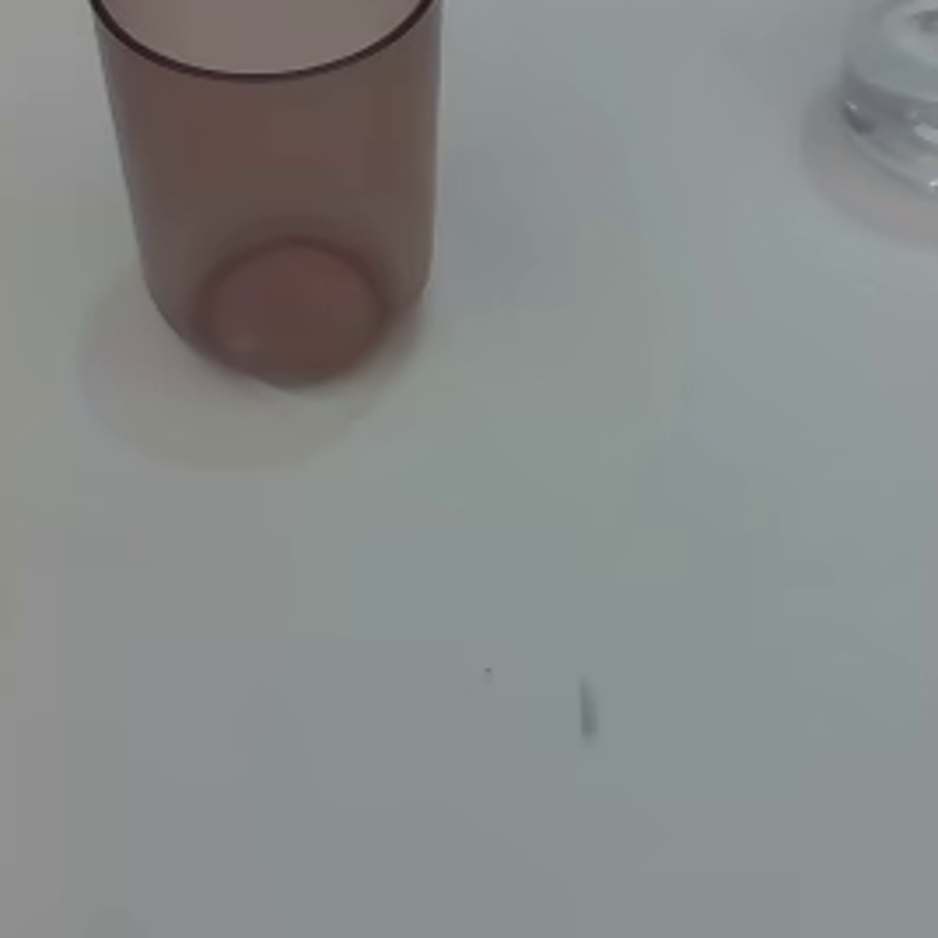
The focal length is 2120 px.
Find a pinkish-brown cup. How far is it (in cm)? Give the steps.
Position in the image: (267, 113)
Edge pixels: (111, 105), (436, 120)
Apparent size = sqrt((436 - 111)^2 + (120 - 105)^2) = 325 px
Physical size ≈ 6.7 cm
Depth = focal length * physical size / apparent size = 2120 * 6.7 / 325 = 43.7 cm
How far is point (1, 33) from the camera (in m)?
0.552
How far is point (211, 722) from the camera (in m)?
0.419
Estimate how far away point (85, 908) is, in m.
0.394
